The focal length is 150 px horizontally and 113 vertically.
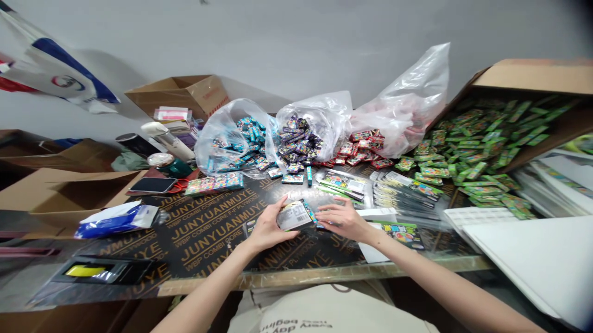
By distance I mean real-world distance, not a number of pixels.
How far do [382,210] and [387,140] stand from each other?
32.6 cm

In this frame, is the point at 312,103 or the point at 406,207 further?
the point at 312,103

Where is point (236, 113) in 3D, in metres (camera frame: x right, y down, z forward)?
(-0.352, -0.386, 0.810)

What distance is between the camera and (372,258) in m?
0.38

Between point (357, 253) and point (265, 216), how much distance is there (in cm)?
28.9

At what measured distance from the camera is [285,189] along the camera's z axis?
55.0 cm

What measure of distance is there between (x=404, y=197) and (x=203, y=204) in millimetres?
708

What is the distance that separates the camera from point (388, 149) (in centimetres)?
57.6

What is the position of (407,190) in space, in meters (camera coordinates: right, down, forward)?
(0.389, 0.122, 0.528)

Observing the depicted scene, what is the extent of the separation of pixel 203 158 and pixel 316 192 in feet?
1.63

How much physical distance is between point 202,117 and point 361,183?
85.7cm

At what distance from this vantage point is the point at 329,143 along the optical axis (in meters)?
0.56

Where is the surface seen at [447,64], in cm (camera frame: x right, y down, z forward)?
(53.1, -48.2, 52.2)

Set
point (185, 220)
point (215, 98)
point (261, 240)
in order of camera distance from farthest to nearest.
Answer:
point (215, 98), point (185, 220), point (261, 240)

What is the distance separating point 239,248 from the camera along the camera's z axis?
29.0cm

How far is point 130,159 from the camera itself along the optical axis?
1178mm

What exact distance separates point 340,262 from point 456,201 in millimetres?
496

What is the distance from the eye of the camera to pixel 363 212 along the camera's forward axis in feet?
1.48

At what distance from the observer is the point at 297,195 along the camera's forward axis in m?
0.53

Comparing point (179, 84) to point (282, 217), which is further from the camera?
point (179, 84)

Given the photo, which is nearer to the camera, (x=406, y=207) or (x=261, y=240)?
(x=261, y=240)

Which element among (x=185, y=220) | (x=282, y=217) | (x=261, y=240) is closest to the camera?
(x=261, y=240)

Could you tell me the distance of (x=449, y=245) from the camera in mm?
403
